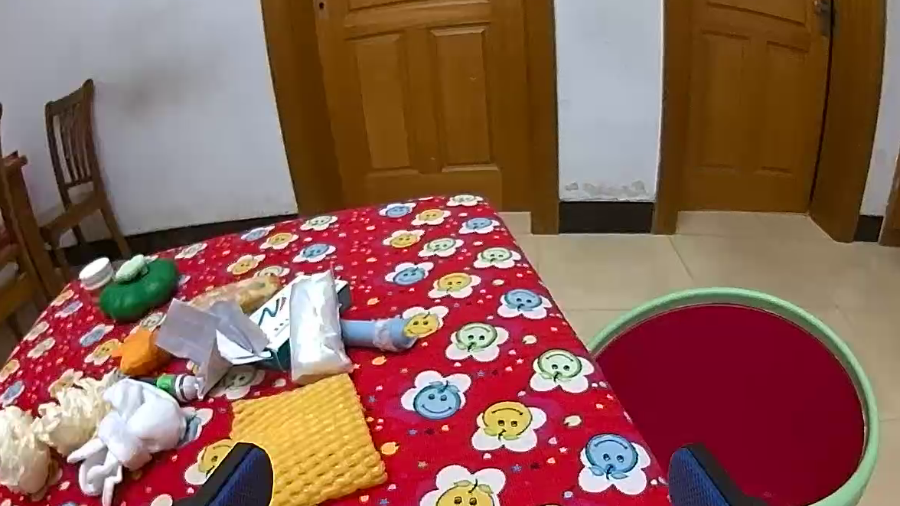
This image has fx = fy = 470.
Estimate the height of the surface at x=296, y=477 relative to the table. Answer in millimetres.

17 mm.

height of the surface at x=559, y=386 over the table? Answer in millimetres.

0 mm.

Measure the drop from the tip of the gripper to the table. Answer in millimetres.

82 mm.

